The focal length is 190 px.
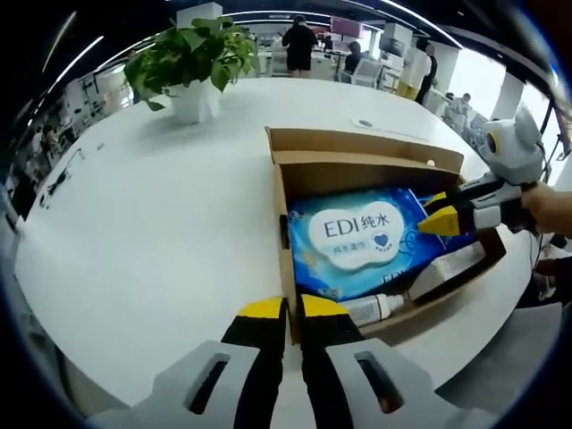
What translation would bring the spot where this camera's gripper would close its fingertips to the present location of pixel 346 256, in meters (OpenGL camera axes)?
(0.056, 0.008, -0.056)

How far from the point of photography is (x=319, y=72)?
229.5 centimetres

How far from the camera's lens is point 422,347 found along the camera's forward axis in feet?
0.464

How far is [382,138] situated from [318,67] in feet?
9.236

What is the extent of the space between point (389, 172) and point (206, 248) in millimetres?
241

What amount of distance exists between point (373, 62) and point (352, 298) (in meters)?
3.059

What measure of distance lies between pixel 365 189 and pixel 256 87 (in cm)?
71.9

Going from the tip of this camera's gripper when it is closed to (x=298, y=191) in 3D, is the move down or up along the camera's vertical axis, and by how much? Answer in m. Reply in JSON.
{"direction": "up", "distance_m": 0.074}

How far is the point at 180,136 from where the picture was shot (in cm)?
38.5

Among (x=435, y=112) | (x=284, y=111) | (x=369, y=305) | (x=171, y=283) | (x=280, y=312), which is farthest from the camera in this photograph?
(x=435, y=112)

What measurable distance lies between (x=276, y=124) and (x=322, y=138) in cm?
16.2

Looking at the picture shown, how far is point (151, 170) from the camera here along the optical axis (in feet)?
0.993

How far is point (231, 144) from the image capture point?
1.175 ft

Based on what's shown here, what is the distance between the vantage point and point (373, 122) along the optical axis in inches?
19.27

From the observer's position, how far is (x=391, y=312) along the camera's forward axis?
157 mm

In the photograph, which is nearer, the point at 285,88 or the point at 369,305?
the point at 369,305

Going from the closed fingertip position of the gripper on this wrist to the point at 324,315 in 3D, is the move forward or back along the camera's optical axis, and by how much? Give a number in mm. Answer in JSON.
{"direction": "back", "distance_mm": 42}

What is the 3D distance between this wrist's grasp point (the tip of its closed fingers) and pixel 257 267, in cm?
8.9

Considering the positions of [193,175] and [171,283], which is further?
[193,175]

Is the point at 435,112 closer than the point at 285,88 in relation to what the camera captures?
No

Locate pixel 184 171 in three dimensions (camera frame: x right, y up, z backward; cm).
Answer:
(-19.9, 7.7, -30.2)

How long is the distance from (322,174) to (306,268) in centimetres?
9.7

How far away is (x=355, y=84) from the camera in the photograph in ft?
7.163

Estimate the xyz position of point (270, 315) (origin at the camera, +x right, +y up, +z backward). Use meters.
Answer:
(-0.012, -0.053, -0.087)

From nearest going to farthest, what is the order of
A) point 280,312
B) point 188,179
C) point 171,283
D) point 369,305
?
point 280,312
point 369,305
point 171,283
point 188,179

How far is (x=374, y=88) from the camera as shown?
2.349 m

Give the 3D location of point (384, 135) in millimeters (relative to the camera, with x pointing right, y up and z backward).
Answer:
(253, 214, -443)
